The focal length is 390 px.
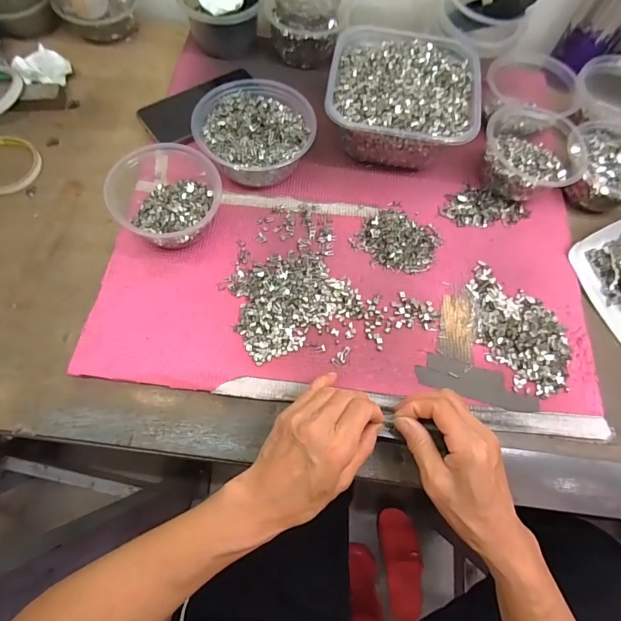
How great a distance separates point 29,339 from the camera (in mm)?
398

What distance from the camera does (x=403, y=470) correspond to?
37.0cm

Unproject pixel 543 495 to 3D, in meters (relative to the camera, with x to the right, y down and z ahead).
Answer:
(0.216, 0.172, 0.364)

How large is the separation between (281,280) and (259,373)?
0.101 m

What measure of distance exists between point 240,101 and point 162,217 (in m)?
0.175

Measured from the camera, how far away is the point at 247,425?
0.378m

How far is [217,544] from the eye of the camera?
28.9cm

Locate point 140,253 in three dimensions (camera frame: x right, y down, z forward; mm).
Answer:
(-187, -63, 432)

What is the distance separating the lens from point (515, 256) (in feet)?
1.506

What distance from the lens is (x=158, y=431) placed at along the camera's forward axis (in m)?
0.371

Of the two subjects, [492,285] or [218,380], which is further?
[492,285]

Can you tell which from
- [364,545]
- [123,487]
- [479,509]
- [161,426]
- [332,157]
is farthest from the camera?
[364,545]

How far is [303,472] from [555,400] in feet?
0.884

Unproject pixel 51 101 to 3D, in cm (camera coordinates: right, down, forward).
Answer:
(-33.9, -27.3, 51.3)

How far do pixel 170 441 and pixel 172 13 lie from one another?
0.621 metres

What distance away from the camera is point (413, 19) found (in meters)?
0.531

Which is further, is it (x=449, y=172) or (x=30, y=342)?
(x=449, y=172)

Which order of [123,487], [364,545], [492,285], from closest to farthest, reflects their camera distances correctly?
[492,285], [123,487], [364,545]

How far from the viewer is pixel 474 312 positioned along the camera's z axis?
0.425 m

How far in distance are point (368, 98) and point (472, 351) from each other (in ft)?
1.002

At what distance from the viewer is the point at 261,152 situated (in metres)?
0.437

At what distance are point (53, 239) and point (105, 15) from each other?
337 mm

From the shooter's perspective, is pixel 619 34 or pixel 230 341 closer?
pixel 230 341
